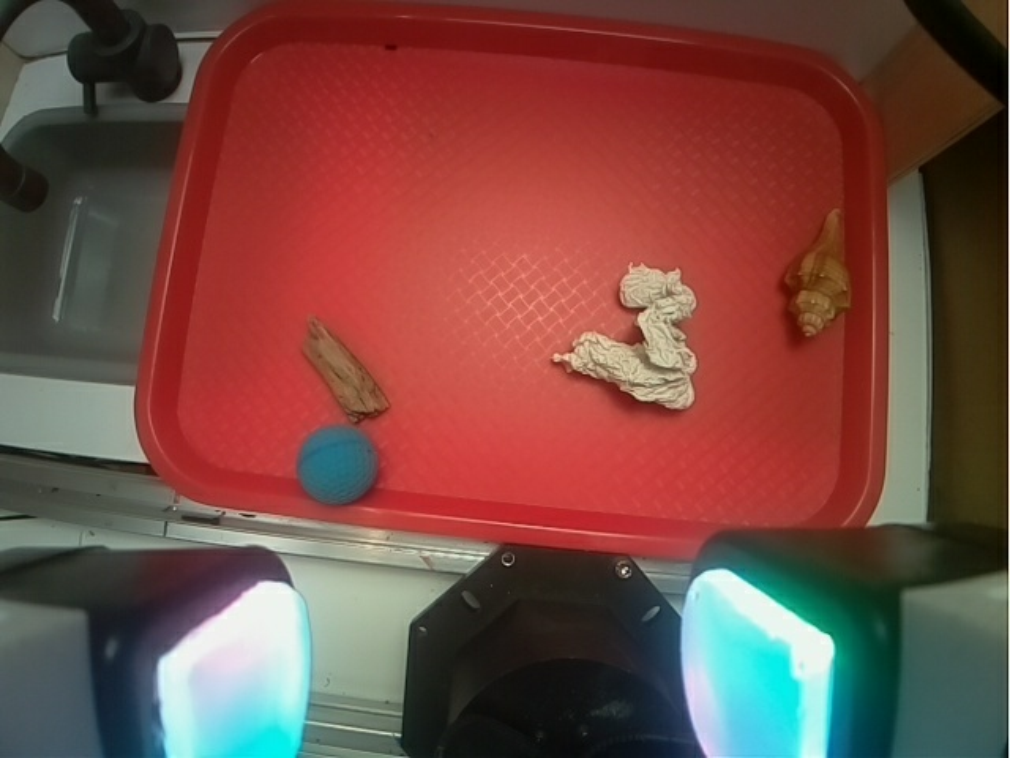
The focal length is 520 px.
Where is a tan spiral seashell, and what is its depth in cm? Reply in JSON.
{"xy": [819, 277], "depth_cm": 26.2}
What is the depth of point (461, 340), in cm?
29.1
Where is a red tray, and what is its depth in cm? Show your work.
Pixel: (474, 144)
Opposite edges: (163, 239), (887, 317)
Size in the image = √((887 − 163)² + (317 − 239)²) = 728 px
Physical size ≈ 40.7 cm
Depth = focal length × physical size / size in the image = 520 × 40.7 / 728 = 29.1 cm
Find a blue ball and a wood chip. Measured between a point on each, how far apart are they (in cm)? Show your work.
Blue ball: pixel (338, 461), depth ≈ 25.5 cm
Wood chip: pixel (347, 371), depth ≈ 27.8 cm
Gap across the image ≈ 4.5 cm
Depth gap = 27.8 − 25.5 = 2.3 cm
Total distance = √(gap across the image² + depth gap²) = √(4.5² + 2.3²) = 5.1 cm
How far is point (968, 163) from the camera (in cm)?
26.9
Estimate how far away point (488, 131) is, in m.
0.304
